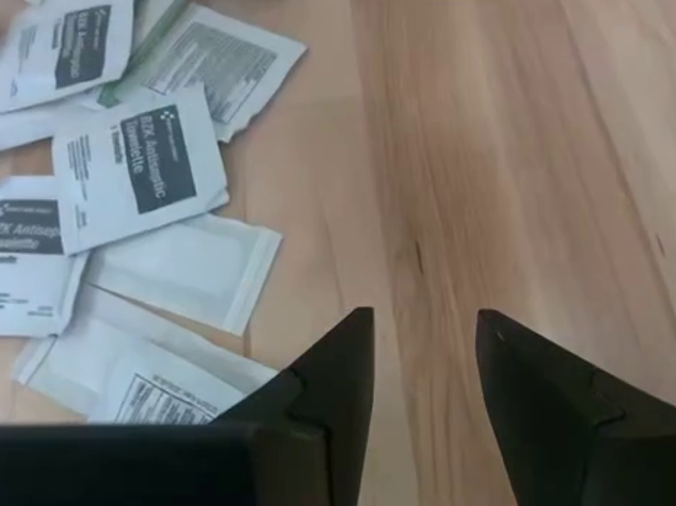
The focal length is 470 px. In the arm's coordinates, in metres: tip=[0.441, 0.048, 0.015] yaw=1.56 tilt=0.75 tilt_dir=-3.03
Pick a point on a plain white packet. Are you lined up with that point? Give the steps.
Plain white packet: at (192, 268)
Where the gripper would land if lowered straight down: (434, 343)
Gap right in the image ≈ -0.075 m
Gap up in the image ≈ 0.024 m
Image right, in the arm's axes = (cos(yaw), sin(yaw)) = (cos(1.56), sin(1.56)) = (0.011, 1.000)
Image up, in the arm's axes = (-sin(yaw), cos(yaw)) = (-1.000, 0.011)
Move = gap right × image right + gap up × image up = -0.075 × (0.011, 1.000) + 0.024 × (-1.000, 0.011) = (-0.025, -0.075) m
Target = tip + move = (0.441, 0.048) + (-0.025, -0.075) = (0.416, -0.027) m
Distance to move = √((-0.025)² + (-0.075)²) = 0.079 m
Lined up (within 0.02 m)? 0.079 ≥ 0.02, so no
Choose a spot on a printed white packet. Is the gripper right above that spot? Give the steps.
Printed white packet: at (69, 41)
Where the gripper would land if lowered straight down: (434, 343)
Gap right in the image ≈ -0.139 m
Gap up in the image ≈ 0.119 m
Image right, in the arm's axes = (cos(yaw), sin(yaw)) = (cos(1.56), sin(1.56)) = (0.011, 1.000)
Image up, in the arm's axes = (-sin(yaw), cos(yaw)) = (-1.000, 0.011)
Move = gap right × image right + gap up × image up = -0.139 × (0.011, 1.000) + 0.119 × (-1.000, 0.011) = (-0.121, -0.138) m
Target = tip + move = (0.441, 0.048) + (-0.121, -0.138) = (0.320, -0.090) m
Distance to move = √((-0.121)² + (-0.138)²) = 0.184 m
Lined up (within 0.02 m)? 0.184 ≥ 0.02, so no
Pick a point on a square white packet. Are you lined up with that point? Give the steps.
Square white packet: at (7, 282)
Where the gripper would land if lowered straight down: (434, 343)
Gap right in the image ≈ -0.138 m
Gap up in the image ≈ 0.022 m
Image right, in the arm's axes = (cos(yaw), sin(yaw)) = (cos(1.56), sin(1.56)) = (0.011, 1.000)
Image up, in the arm's axes = (-sin(yaw), cos(yaw)) = (-1.000, 0.011)
Move = gap right × image right + gap up × image up = -0.138 × (0.011, 1.000) + 0.022 × (-1.000, 0.011) = (-0.024, -0.138) m
Target = tip + move = (0.441, 0.048) + (-0.024, -0.138) = (0.417, -0.090) m
Distance to move = √((-0.024)² + (-0.138)²) = 0.140 m
Lined up (within 0.02 m)? 0.140 ≥ 0.02, so no
